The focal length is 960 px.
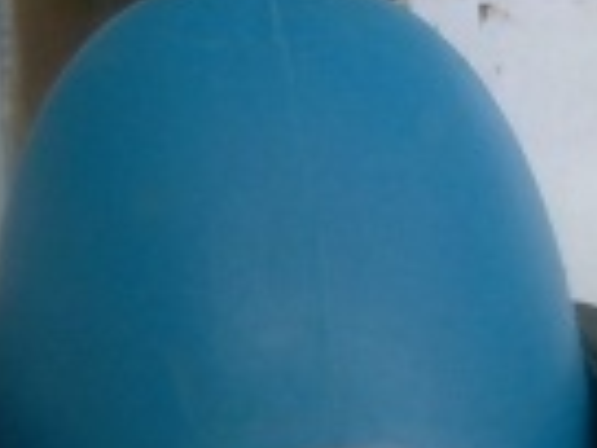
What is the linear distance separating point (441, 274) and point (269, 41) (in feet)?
0.088

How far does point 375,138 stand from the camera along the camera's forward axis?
0.283ft

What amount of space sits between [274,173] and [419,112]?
17 mm

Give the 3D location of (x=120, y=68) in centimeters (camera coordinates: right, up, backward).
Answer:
(-1.7, 1.5, -8.9)

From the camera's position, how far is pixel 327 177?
0.271 ft

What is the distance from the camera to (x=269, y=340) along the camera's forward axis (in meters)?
0.075

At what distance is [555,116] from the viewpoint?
0.433 m

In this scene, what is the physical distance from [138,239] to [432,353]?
26 mm

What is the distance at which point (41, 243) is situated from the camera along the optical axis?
8.3cm

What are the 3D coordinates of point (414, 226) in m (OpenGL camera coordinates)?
(0.010, 0.000, -0.083)

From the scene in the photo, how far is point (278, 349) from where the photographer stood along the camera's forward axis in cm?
7.5

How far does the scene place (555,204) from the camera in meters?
0.438

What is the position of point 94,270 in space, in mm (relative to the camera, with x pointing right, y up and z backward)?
(-17, -4, -79)

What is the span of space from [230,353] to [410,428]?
0.015 meters

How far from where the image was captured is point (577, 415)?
0.294ft

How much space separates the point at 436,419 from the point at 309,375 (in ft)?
0.036

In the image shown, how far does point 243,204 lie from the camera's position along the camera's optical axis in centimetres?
8.0
